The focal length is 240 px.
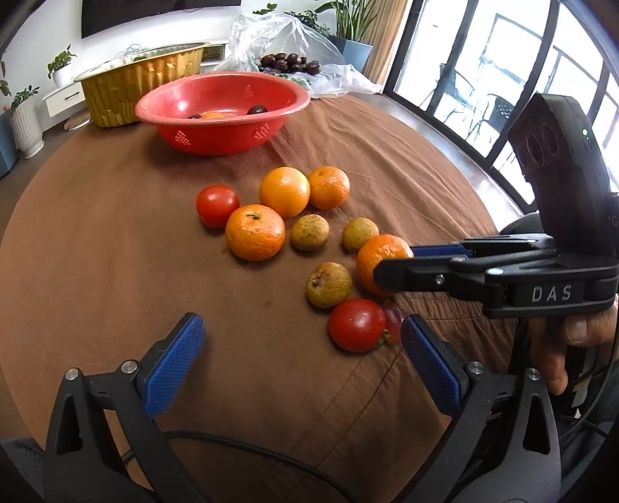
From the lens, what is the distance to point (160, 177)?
193 millimetres

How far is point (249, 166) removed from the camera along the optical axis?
21.9 cm

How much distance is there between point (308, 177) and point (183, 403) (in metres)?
0.183

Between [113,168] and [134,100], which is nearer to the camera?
[113,168]

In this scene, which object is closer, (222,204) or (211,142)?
(222,204)

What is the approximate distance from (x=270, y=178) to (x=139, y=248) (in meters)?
0.111

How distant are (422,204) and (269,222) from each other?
0.176 m

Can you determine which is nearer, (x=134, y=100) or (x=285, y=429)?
(x=285, y=429)

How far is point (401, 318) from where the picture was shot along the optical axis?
0.139m

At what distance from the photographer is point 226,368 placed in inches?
4.54

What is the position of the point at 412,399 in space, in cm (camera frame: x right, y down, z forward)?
(6.9, 9.4, 11.7)

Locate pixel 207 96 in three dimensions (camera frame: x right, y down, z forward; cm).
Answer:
(-13.3, -21.4, 26.7)

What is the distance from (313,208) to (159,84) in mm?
283

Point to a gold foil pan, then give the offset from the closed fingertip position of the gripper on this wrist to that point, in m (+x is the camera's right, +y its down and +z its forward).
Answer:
[147,89], offset (-0.210, -0.252, 0.088)

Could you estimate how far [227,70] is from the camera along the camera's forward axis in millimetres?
306

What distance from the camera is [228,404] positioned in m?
0.104

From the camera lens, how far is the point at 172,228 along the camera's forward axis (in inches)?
6.40

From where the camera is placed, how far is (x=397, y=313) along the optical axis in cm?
14.0
